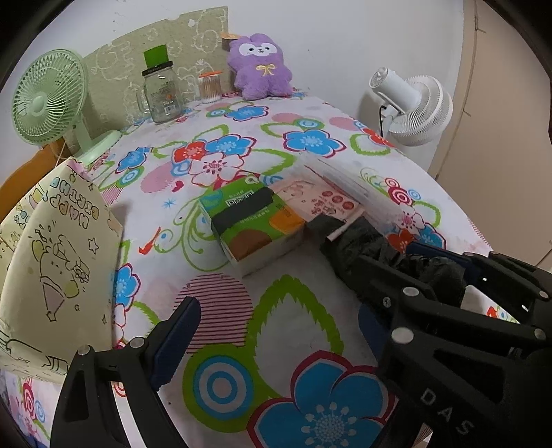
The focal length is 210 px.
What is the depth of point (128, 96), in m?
0.368
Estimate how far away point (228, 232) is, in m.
0.140
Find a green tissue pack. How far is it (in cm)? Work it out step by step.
Position in the image: (255, 224)
Opposite edges: (218, 239), (284, 202)
Span in pixels = sqrt((284 - 218)**2 + (239 - 202)**2) = 76 px
True span ~ 5.5 cm
Distance = focal length * true span / span in pixels = 210 * 5.5 / 76 = 15.2 cm
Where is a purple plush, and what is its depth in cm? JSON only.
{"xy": [260, 67], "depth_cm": 35.6}
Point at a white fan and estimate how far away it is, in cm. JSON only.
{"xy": [414, 107], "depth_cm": 46.0}
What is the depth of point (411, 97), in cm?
44.0
